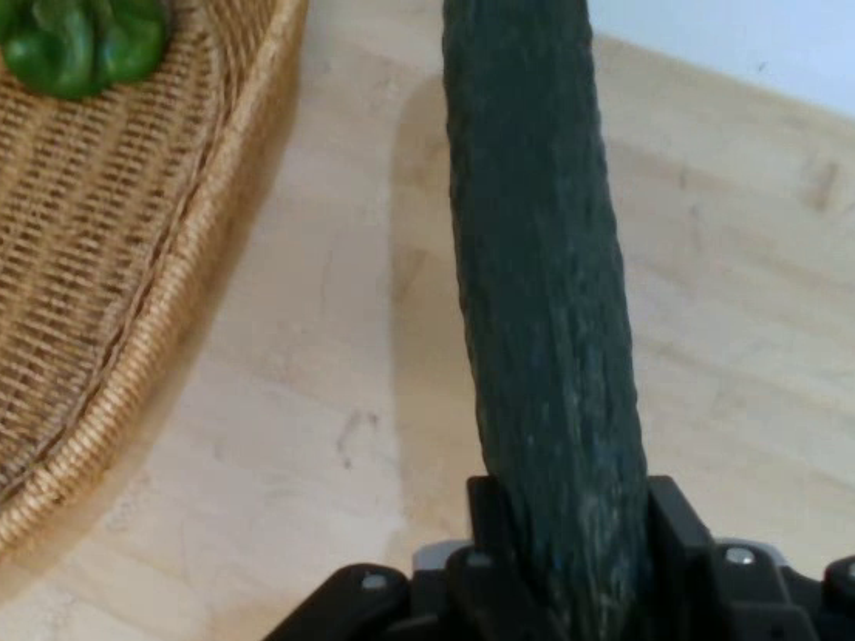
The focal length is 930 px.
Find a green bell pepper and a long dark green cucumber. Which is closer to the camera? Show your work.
Green bell pepper: pixel (65, 47), depth ≈ 34.6 cm
Long dark green cucumber: pixel (532, 212), depth ≈ 17.0 cm
Depths: 17.0 < 34.6
Closer to the camera: long dark green cucumber
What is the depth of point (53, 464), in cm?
27.8
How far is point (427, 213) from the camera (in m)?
0.353
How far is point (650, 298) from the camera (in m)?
0.337
